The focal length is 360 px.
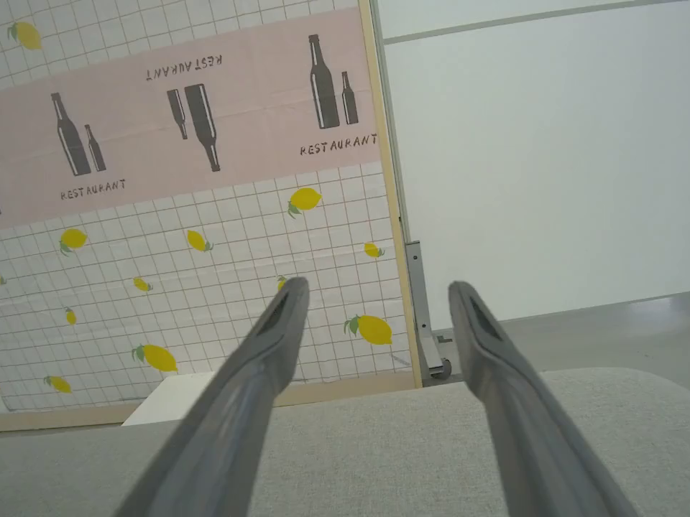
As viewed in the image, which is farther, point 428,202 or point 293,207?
point 428,202

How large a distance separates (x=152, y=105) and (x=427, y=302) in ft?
2.805

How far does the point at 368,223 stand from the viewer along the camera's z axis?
0.816m

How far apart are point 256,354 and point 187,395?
3.070 ft

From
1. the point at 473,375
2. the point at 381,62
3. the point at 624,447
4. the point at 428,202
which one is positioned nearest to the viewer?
the point at 473,375

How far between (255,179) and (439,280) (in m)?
0.573

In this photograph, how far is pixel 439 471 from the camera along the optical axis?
0.295 m

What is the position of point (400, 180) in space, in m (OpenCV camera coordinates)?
(0.152, -0.209, 0.948)

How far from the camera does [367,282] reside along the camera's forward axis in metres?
0.856

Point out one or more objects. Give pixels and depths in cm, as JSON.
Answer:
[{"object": "plain white panel", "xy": [589, 158], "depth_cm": 89.4}]

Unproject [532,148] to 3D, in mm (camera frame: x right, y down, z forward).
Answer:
(495, -290, 901)

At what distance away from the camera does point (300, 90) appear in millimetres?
753

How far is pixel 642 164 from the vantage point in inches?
34.77

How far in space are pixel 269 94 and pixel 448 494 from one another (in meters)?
0.762

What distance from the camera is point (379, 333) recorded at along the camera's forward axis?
35.02 inches

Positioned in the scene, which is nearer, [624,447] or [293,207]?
[624,447]

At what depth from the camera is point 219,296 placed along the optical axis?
0.908 metres

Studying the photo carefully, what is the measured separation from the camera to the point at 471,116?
0.895 meters
